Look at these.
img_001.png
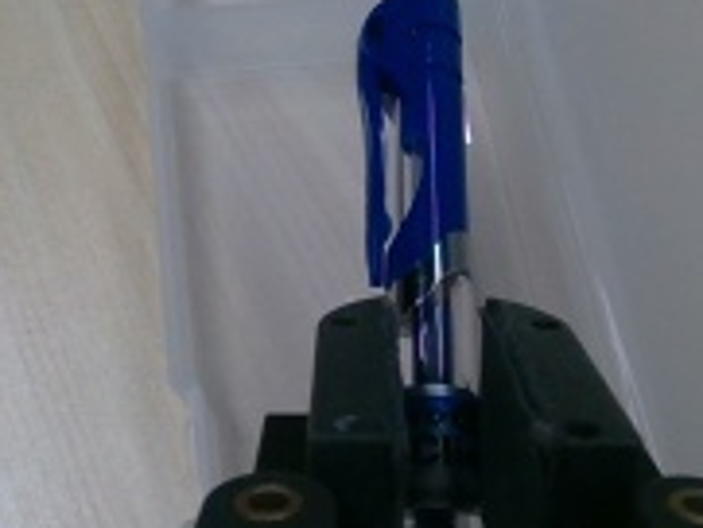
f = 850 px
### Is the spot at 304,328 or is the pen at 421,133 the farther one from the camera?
Of the spot at 304,328 and the pen at 421,133, the one farther from the camera is the spot at 304,328.

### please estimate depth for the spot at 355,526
From the look of it, the spot at 355,526 is 2.7 in from the camera.

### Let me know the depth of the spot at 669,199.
In this image, the depth of the spot at 669,199 is roughly 6.9 in.

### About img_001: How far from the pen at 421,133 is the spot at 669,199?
The segment joining the spot at 669,199 and the pen at 421,133 has a length of 3.7 in.

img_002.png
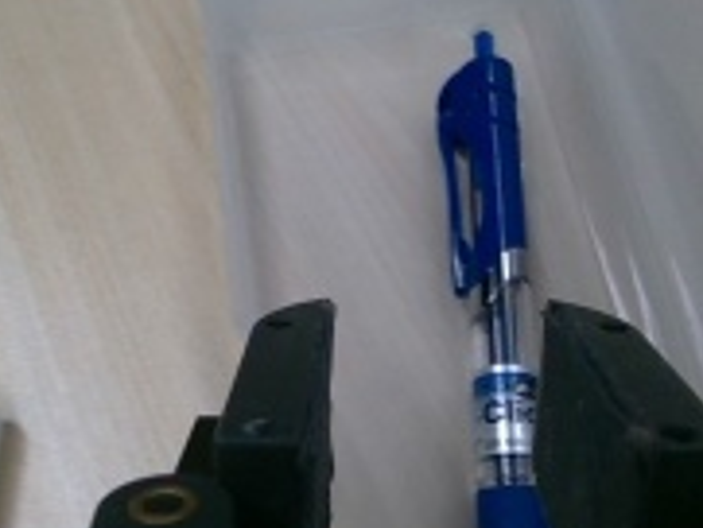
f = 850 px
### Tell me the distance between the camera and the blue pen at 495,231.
The estimated depth of the blue pen at 495,231 from the camera is 6.1 in.

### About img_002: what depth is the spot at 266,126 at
Seen from the camera, the spot at 266,126 lies at a depth of 7.0 in.

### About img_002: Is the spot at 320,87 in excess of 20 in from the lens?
no

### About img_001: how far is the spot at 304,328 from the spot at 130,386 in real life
The 3D distance between the spot at 130,386 and the spot at 304,328 comes to 1.3 in.

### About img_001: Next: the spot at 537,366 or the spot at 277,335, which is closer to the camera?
Between the spot at 537,366 and the spot at 277,335, the one more in the foreground is the spot at 537,366.

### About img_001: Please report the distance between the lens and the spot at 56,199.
Seen from the camera, the spot at 56,199 lies at a depth of 6.6 in.

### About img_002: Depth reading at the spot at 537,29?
The spot at 537,29 is at a depth of 7.4 in.

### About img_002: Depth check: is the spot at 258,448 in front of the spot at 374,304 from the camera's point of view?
yes

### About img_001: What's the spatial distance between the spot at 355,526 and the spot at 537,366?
The real-world distance between the spot at 355,526 and the spot at 537,366 is approximately 1.0 in.

